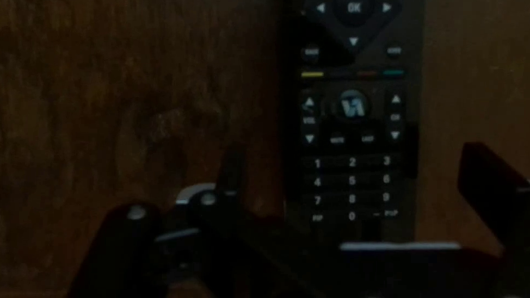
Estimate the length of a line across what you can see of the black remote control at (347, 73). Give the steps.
True span: about 5.4 cm
Edge pixels: (281, 73), (420, 73)
Apparent span = 420 - 281 = 139 px
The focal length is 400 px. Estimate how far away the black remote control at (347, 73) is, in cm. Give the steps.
Depth = focal length * true span / apparent span = 400 * 5.4 / 139 = 15.5 cm
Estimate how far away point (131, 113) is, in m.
0.173
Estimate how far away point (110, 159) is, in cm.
17.5
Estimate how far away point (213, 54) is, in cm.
17.2
